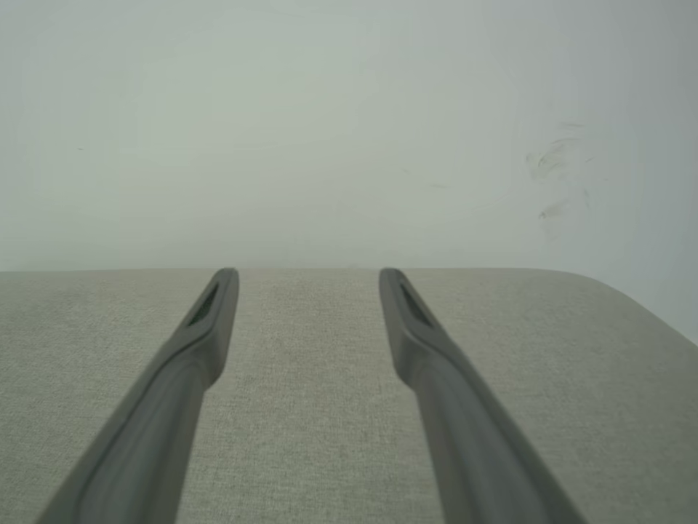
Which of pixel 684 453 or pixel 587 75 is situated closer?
pixel 684 453

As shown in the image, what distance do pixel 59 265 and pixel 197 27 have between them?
562 mm

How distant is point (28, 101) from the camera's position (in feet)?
1.791

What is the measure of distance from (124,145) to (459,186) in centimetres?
59.8

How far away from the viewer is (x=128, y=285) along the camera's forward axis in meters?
0.425

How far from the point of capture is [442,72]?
0.561m

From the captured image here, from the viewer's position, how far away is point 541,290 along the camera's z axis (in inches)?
17.44

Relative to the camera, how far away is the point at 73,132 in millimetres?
571

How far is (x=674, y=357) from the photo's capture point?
1.114ft

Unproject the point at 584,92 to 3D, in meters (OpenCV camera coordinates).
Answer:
(0.364, -0.264, 0.579)

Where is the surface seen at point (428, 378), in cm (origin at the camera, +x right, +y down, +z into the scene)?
(1.6, 2.4, 7.7)

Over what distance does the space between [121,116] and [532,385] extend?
27.51 inches

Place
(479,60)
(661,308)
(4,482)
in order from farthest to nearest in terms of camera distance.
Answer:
(661,308) → (479,60) → (4,482)

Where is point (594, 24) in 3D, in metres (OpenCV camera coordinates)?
(0.361, -0.350, 0.541)

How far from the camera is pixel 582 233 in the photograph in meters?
0.674

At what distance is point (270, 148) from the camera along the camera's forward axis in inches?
23.47

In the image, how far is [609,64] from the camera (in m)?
0.564

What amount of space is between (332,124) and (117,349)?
0.459 metres

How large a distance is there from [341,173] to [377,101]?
0.128 m

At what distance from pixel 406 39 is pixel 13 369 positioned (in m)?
0.639

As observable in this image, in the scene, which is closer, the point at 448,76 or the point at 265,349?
the point at 265,349

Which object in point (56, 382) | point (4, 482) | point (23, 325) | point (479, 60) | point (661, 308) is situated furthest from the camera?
point (661, 308)

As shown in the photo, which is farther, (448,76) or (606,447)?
(448,76)
